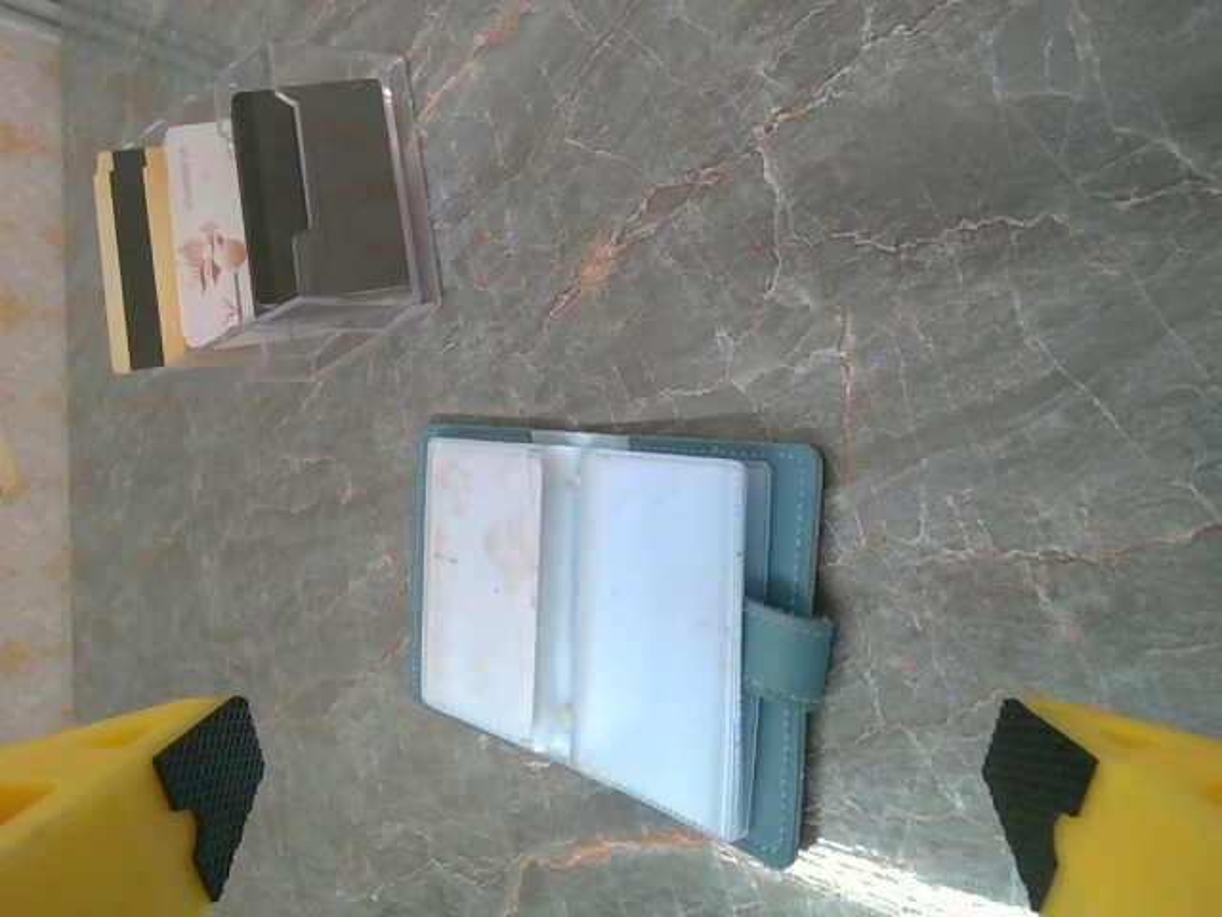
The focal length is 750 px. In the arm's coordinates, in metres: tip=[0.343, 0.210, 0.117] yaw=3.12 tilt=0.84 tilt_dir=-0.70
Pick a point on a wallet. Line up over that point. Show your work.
Wallet: pixel (611, 631)
Going straight down, the gripper lands at: (910, 616)
Offset right in the image ≈ -0.079 m
Offset up in the image ≈ -0.012 m
Image right, in the arm's axes = (cos(yaw), sin(yaw)) = (cos(3.12), sin(3.12)) = (-1.000, 0.022)
Image up, in the arm's axes = (-sin(yaw), cos(yaw)) = (-0.022, -1.000)
Move = offset right · image right + offset up · image up = -0.079 · (-1.000, 0.022) + (-0.012) · (-0.022, -1.000) = (0.079, 0.010) m
New position = tip + move = (0.343, 0.210) + (0.079, 0.010) = (0.422, 0.220) m
Distance to move = √(0.079² + 0.010²) = 0.080 m
Lined up to begin with (within 0.02 m)? 0.080 ≥ 0.02, so no
